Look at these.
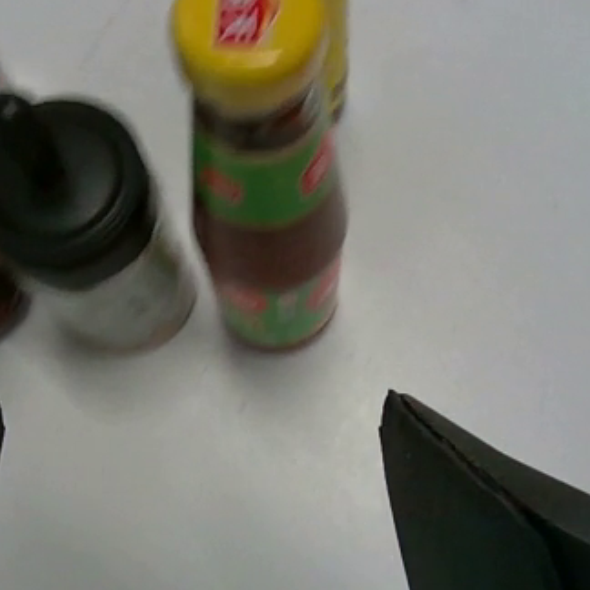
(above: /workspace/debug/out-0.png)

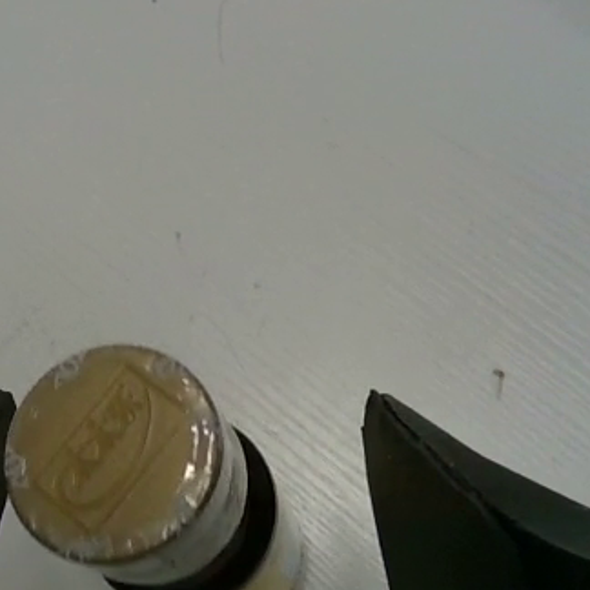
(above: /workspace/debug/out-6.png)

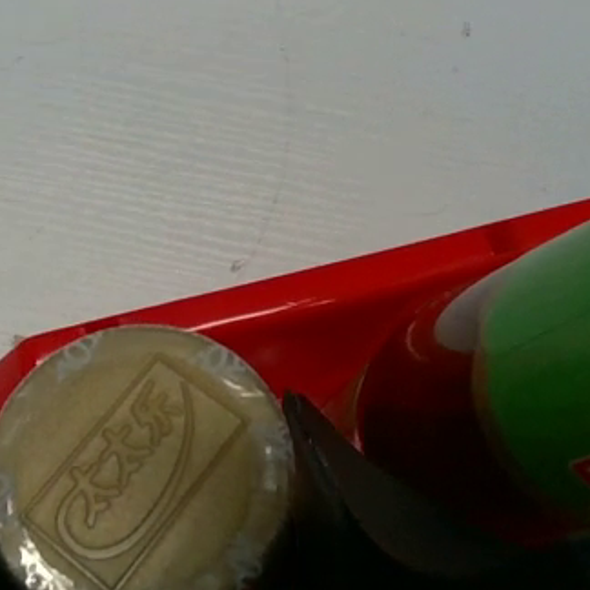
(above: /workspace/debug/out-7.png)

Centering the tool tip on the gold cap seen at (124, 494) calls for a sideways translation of 0.4 centimeters to the left.
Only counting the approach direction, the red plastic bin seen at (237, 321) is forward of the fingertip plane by 1.6 centimeters.
